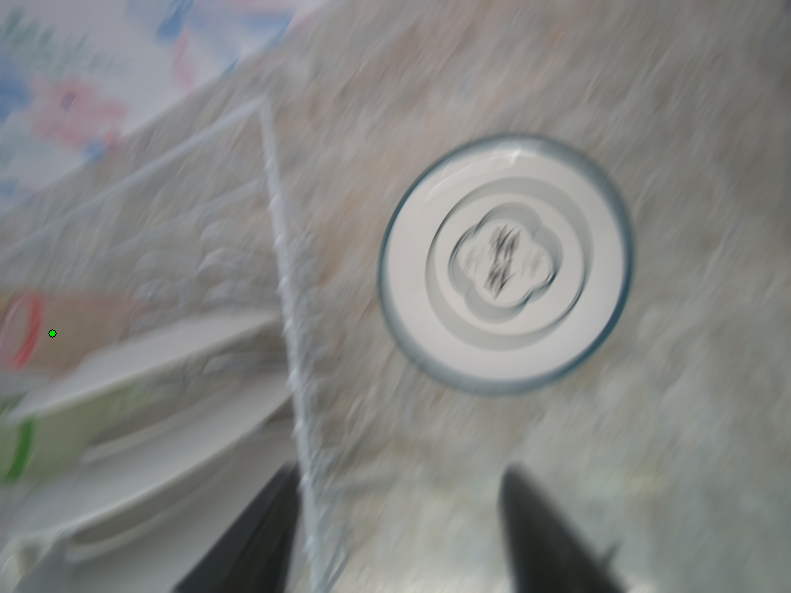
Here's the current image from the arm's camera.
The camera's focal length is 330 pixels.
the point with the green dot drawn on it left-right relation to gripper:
left
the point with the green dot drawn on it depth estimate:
292 mm
